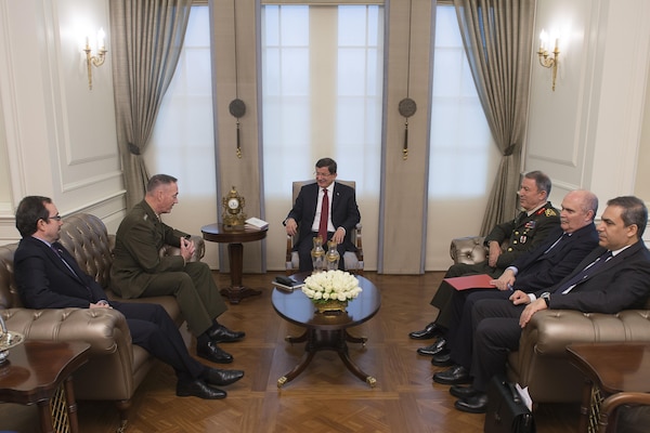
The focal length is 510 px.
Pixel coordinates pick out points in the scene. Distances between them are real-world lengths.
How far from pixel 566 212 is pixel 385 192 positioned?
229cm

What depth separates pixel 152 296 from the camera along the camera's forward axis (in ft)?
10.7

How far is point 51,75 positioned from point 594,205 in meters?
3.57

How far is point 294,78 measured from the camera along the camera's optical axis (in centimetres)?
498

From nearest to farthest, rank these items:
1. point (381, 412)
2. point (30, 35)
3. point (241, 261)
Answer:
1. point (381, 412)
2. point (30, 35)
3. point (241, 261)

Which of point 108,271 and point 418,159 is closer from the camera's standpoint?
point 108,271

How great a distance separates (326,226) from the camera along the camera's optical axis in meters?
4.26

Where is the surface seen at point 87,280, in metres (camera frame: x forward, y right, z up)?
(2.89, -1.35, -0.37)

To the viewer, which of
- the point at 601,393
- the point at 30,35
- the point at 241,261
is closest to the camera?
the point at 601,393

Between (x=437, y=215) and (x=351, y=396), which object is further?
(x=437, y=215)

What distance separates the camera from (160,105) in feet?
16.3

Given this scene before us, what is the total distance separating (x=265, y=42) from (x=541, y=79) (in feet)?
8.52

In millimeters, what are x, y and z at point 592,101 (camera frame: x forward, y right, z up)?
(3707, 1946, 841)

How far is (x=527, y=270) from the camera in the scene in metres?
3.23

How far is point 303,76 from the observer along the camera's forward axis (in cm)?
498

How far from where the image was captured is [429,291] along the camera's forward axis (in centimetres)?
475

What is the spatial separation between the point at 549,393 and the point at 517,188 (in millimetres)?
2923

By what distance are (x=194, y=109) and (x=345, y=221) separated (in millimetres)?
1948

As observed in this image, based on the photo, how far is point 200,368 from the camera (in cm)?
296

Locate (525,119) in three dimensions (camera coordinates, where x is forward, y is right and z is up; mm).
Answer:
(4957, 1958, 945)

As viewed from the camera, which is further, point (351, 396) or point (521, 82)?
point (521, 82)

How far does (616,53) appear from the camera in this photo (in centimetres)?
353

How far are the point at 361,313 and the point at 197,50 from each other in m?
3.27
